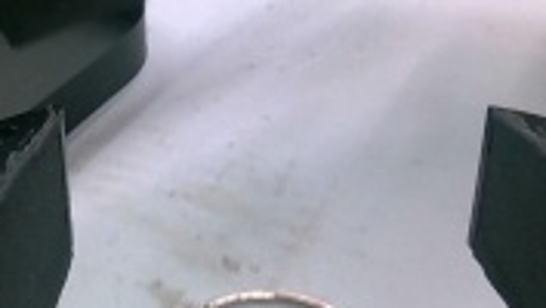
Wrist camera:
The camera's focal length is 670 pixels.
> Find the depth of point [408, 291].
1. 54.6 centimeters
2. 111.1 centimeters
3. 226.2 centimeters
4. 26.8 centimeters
4. 26.8 centimeters
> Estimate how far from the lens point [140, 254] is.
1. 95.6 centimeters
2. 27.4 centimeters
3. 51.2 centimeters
2. 27.4 centimeters
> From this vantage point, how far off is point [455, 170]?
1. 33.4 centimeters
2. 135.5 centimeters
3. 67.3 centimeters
1. 33.4 centimeters
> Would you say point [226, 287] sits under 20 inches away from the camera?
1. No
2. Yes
2. Yes
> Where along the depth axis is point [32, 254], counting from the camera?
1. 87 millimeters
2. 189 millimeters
1. 87 millimeters
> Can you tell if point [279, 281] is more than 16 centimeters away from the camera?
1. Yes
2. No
1. Yes
